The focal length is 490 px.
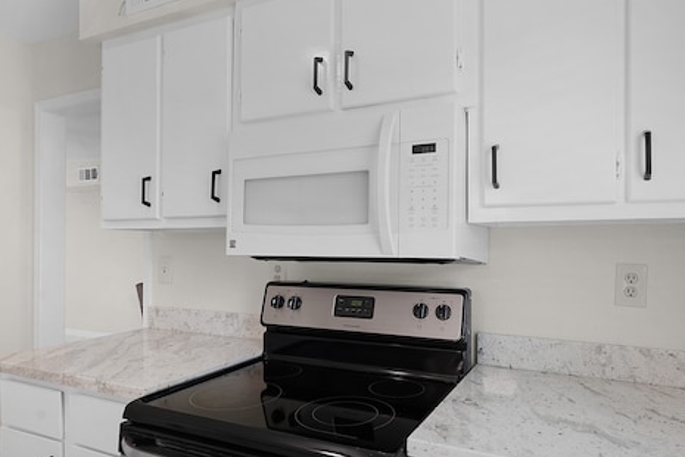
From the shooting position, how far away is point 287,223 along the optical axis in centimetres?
159

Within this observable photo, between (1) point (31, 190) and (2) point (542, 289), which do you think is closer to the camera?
(2) point (542, 289)

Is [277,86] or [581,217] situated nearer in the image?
[581,217]

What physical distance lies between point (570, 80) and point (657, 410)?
2.80ft

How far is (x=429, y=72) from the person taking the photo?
1.39 m

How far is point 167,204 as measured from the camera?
1.91 m

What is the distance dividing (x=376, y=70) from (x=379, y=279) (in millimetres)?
741

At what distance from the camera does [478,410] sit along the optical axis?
119 cm

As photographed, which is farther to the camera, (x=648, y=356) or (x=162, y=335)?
(x=162, y=335)

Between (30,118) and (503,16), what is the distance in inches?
110

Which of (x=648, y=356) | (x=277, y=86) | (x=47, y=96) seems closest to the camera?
(x=648, y=356)

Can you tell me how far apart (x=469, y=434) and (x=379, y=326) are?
0.62m

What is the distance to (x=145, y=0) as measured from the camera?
1.93m

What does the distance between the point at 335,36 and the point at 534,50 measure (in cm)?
61

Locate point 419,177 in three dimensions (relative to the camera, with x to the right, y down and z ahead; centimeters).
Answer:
(22, -14, 136)

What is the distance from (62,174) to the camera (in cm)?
309

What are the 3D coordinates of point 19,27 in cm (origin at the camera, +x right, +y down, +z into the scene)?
(-172, -108, 279)

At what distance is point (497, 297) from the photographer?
1617mm

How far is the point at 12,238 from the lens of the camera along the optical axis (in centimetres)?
291

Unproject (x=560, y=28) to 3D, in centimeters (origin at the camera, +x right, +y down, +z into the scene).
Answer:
(56, -51, 125)

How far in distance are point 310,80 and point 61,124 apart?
2.14 metres

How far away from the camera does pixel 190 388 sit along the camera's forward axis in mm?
1502

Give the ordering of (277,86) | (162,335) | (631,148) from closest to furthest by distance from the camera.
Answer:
(631,148) → (277,86) → (162,335)
